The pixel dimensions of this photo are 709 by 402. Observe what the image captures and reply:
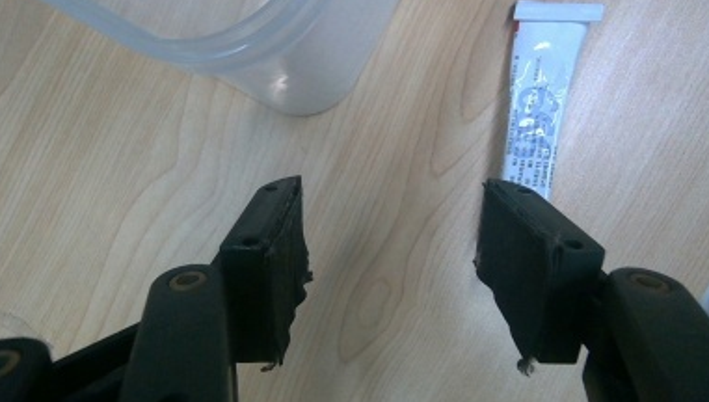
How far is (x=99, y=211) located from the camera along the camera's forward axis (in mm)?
212

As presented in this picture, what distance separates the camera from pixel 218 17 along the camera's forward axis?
20.0 cm

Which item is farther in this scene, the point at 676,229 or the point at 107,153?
the point at 107,153

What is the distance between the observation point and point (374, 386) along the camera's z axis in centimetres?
19.4

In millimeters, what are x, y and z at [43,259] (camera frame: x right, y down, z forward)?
(-167, 32, 217)

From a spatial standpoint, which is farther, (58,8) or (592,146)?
(58,8)

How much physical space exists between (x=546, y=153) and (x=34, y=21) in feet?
0.87

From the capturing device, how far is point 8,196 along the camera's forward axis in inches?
8.61

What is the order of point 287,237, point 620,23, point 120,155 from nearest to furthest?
1. point 287,237
2. point 620,23
3. point 120,155

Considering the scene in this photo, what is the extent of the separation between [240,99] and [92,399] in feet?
0.53

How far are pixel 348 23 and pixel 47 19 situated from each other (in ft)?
0.53

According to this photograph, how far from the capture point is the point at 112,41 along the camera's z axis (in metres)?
0.21

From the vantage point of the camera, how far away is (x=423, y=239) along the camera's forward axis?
190 mm

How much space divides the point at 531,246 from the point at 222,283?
6.0 cm

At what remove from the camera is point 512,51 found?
182 millimetres

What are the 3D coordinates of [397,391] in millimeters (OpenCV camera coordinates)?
(21, 91, 193)

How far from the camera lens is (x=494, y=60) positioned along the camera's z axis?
0.18 m

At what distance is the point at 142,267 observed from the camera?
0.21 metres

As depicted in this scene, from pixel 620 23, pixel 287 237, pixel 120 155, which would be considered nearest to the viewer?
pixel 287 237

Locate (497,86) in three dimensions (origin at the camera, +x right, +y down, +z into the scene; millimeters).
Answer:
(66, -52, 184)

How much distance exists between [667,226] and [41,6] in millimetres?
328

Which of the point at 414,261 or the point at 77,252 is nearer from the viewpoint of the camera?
the point at 414,261

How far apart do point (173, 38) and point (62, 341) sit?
17.2cm
